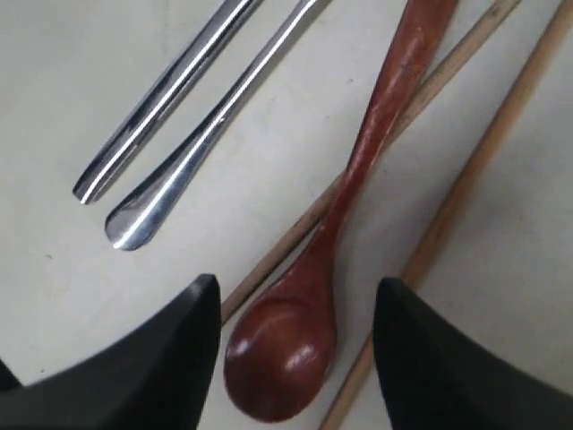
The fingertips would draw level with the spoon located at x=292, y=358 after a forward move of 30 millimetres.
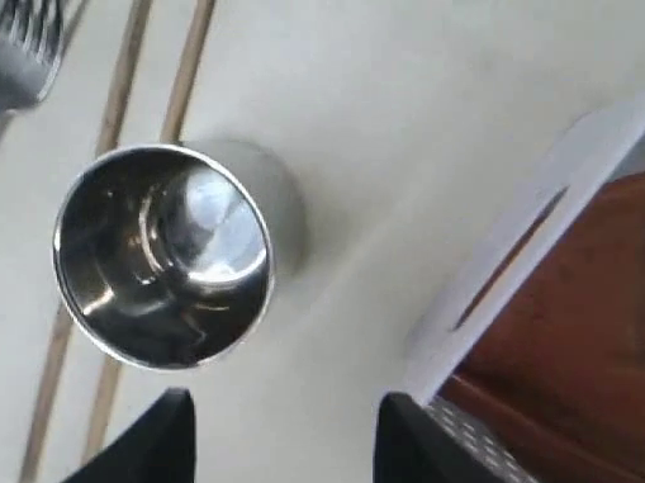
The fingertips would draw level with the cup after a forward move of 144 millimetres.
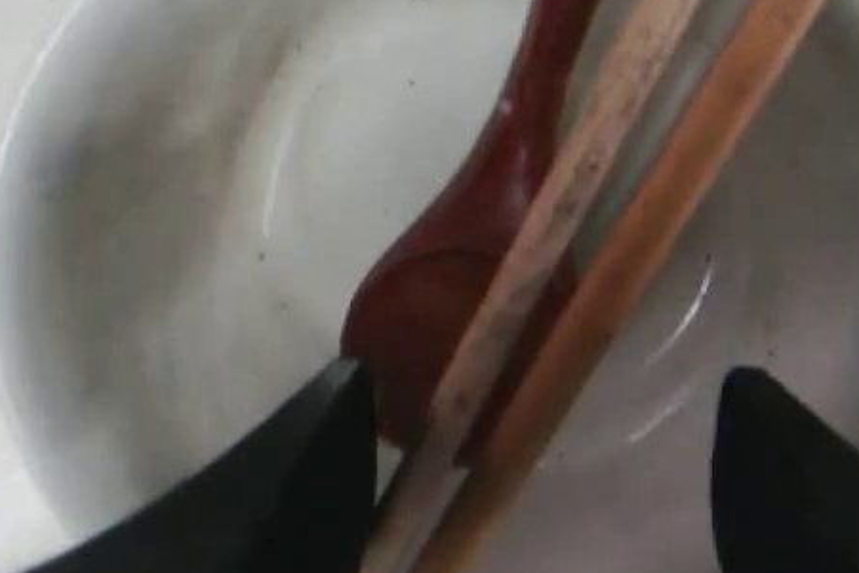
The fingertips would draw level with the spoon located at x=513, y=141 after a forward move of 20 millimetres.
